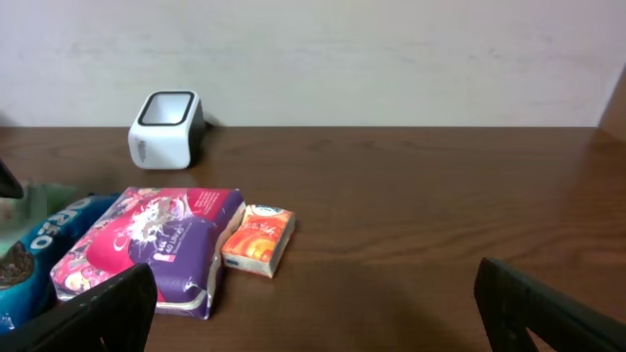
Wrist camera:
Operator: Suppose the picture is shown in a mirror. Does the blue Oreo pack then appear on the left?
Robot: no
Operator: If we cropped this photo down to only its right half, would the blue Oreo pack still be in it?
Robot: no
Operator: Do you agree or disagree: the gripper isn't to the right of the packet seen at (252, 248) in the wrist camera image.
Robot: disagree
